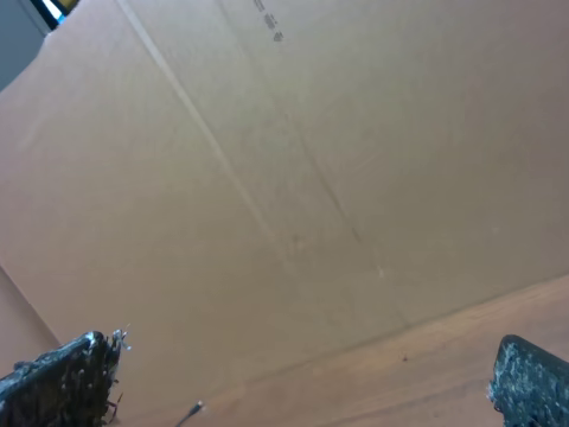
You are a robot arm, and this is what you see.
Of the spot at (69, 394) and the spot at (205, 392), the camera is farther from the spot at (205, 392).
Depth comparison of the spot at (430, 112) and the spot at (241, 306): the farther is the spot at (241, 306).
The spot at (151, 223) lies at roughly 76.3 centimeters from the camera.
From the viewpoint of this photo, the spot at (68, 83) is 72.1 centimeters away.
